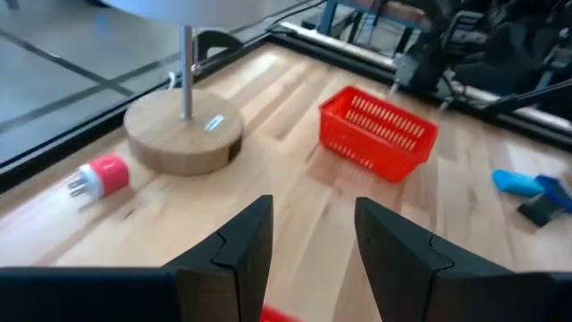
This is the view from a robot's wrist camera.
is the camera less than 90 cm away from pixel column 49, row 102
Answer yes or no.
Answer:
no
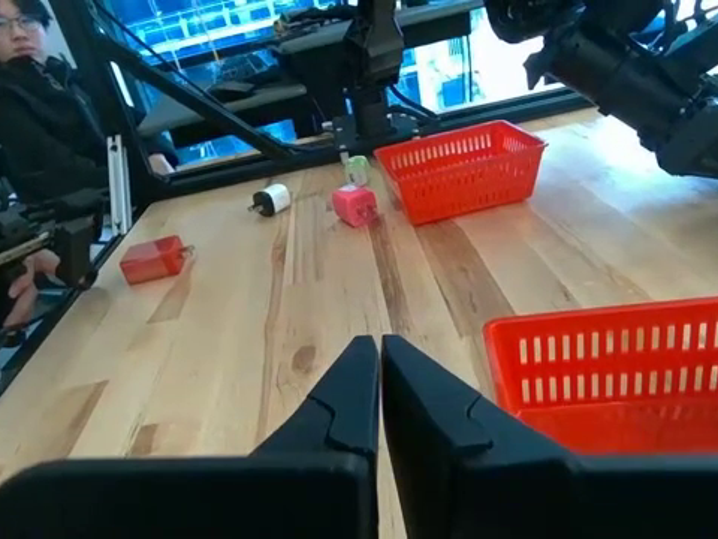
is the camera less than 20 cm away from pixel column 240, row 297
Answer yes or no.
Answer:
no
